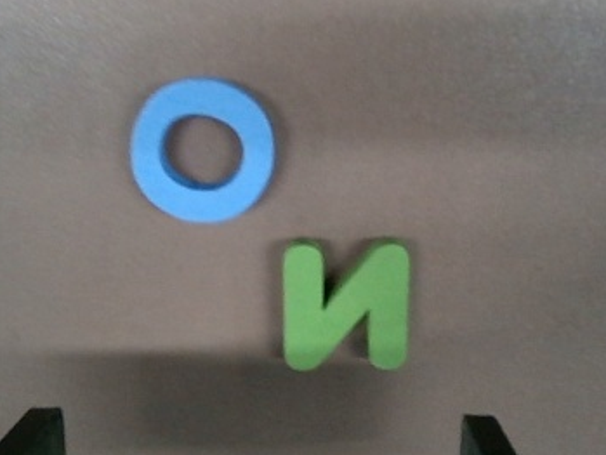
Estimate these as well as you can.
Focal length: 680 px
### What's the range from the camera to the surface at (492,23)?
approximately 151 mm

### Roughly how far is the surface at (47,440) from the surface at (497,323) in the actual scene?
approximately 108 mm

### What's the camera's distance to the surface at (440,151)?
approximately 159 mm

